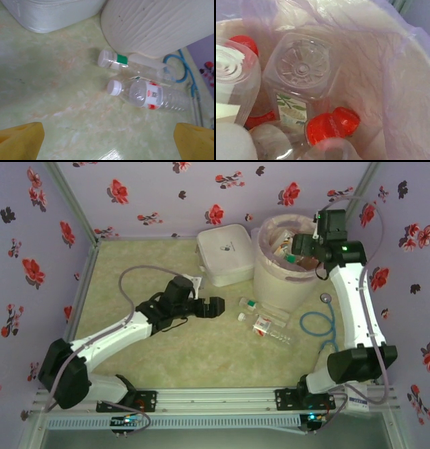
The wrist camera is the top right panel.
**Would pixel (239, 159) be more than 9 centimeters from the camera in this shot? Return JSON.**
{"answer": true}

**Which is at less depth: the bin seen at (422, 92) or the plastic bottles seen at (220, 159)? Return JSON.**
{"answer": "plastic bottles"}

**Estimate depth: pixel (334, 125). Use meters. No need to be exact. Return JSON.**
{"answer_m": 0.20}

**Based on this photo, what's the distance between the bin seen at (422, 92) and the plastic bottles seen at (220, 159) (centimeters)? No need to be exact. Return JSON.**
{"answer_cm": 12}

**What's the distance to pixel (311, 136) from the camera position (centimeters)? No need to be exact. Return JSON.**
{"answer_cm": 20}

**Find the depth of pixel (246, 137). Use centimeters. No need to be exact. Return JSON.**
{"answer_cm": 14}

